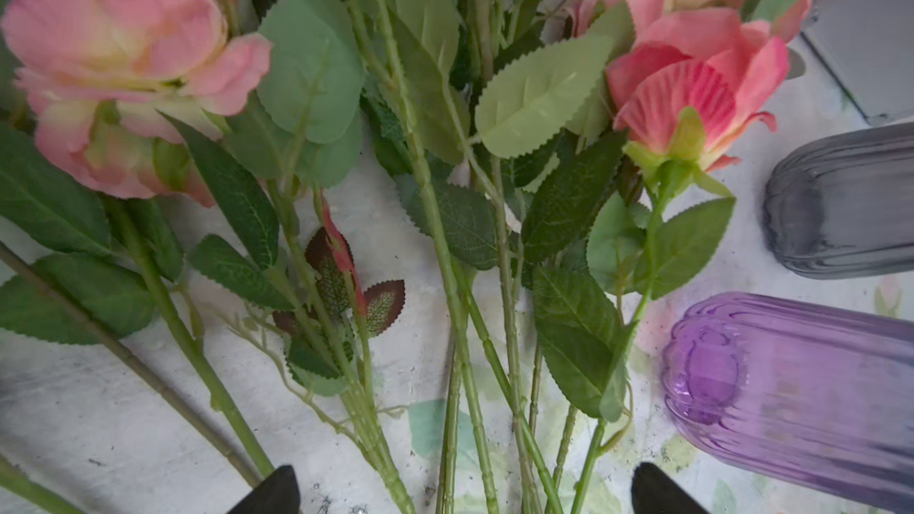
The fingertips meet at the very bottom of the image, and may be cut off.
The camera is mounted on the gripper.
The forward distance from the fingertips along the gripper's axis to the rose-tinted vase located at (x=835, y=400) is 3 inches.
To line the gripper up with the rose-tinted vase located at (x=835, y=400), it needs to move 7 inches right.
